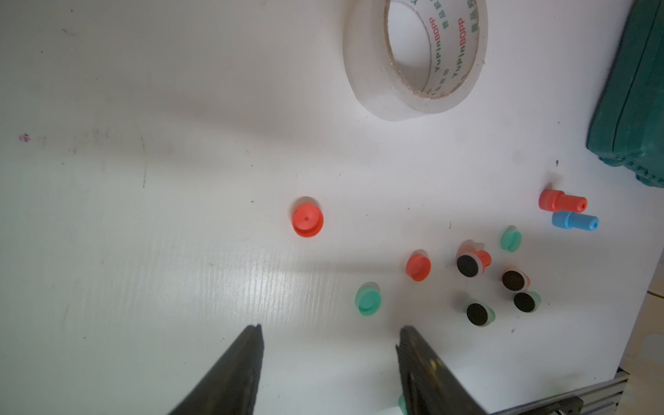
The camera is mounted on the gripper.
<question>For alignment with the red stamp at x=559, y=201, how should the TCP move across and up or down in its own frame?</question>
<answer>Right 0.280 metres / down 0.034 metres</answer>
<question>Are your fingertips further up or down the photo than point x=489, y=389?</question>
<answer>Up</answer>
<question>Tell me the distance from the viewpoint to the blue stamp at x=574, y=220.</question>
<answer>Roughly 0.297 metres</answer>
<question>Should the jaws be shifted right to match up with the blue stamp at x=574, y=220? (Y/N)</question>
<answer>Y</answer>
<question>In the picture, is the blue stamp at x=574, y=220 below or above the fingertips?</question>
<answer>Above</answer>
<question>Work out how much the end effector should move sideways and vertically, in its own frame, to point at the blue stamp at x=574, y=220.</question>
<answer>Right 0.313 metres / down 0.060 metres</answer>
